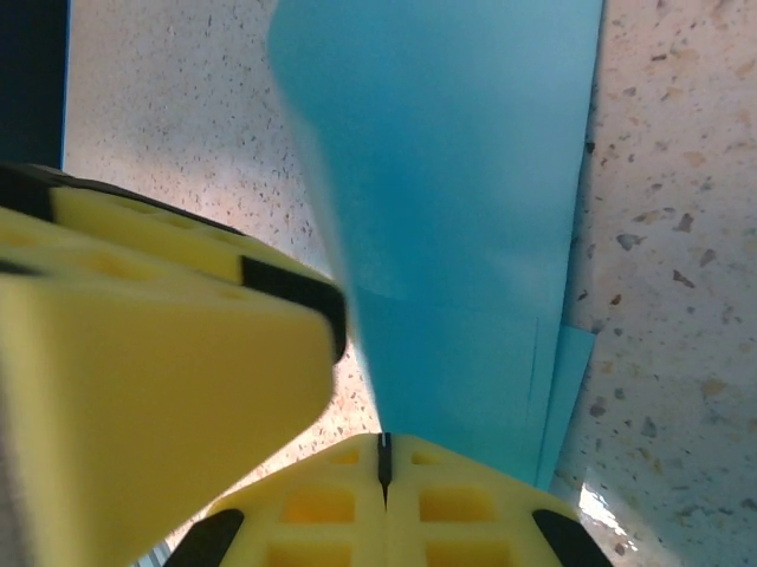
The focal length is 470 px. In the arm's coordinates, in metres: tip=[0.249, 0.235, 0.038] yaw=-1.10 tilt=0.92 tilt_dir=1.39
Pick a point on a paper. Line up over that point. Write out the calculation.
Paper: pixel (474, 235)
Where the gripper would land: (477, 430)
Gap right in the image ≈ 0.000 m
Gap up in the image ≈ 0.048 m
Image right, in the arm's axes = (cos(yaw), sin(yaw)) = (cos(-1.10), sin(-1.10)) = (0.454, -0.891)
Image up, in the arm's axes = (-sin(yaw), cos(yaw)) = (0.891, 0.454)
Move = gap right * image right + gap up * image up = 0.000 * (0.454, -0.891) + 0.048 * (0.891, 0.454) = (0.043, 0.022) m
Goal = tip + move = (0.249, 0.235) + (0.043, 0.022) = (0.292, 0.257) m
Length of the move = sqrt(0.043^2 + 0.022^2) = 0.048 m
Lined up to begin with (within 0.02 m)? 0.048 >= 0.02, so no
